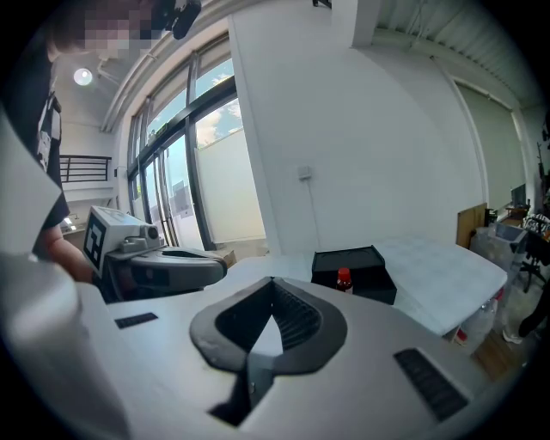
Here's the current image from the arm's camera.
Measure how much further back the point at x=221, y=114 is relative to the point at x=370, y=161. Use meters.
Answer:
0.586
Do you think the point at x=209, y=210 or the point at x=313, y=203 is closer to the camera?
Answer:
point at x=313, y=203
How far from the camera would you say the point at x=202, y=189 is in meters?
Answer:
1.510
